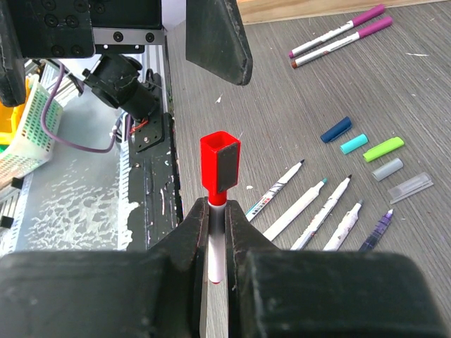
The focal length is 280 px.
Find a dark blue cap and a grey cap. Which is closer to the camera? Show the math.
Dark blue cap: pixel (343, 126), depth ≈ 34.4 cm
Grey cap: pixel (395, 165), depth ≈ 29.6 cm
Comparison: 29.6 < 34.4
Closer: grey cap
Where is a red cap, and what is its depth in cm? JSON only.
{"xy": [220, 148], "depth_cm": 10.7}
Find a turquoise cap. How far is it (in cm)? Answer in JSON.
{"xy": [361, 140], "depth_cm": 32.7}
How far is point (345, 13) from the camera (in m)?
0.429
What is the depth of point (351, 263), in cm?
3.3
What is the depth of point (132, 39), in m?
0.174
